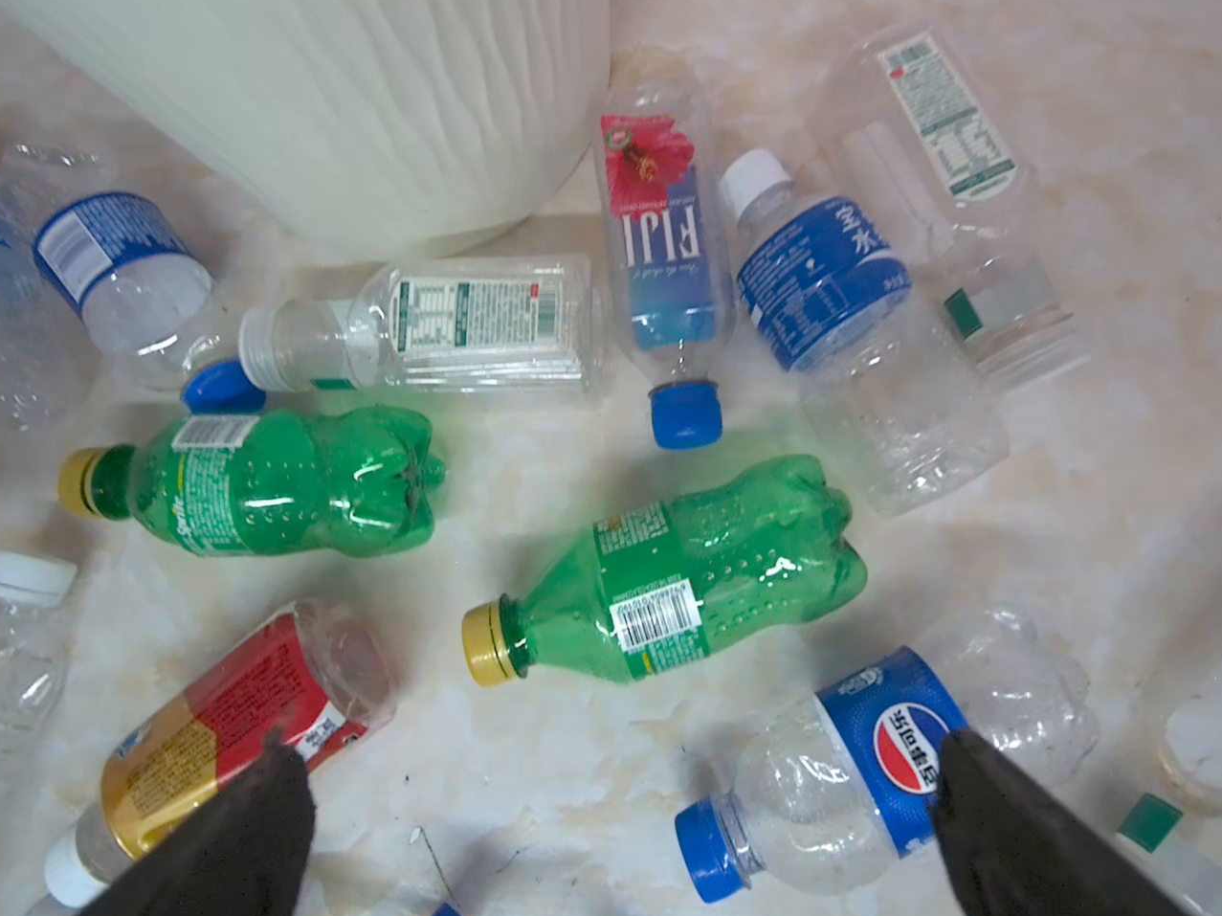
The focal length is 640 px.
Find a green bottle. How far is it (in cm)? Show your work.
Location: (714, 565)
Opposite edges: (466, 654), (849, 519)
Apparent size = √((849 - 466)² + (654 - 519)²) = 406 px
Actual size ≈ 15.8 cm
Distance from the camera = focal length × actual size / apparent size = 640 × 15.8 / 406 = 24.9 cm
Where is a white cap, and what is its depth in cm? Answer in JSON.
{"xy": [18, 577], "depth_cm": 28.6}
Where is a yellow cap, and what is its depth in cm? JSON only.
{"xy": [484, 644], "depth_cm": 25.3}
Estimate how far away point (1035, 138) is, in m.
0.337
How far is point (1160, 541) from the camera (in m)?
0.289
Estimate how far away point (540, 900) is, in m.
0.273
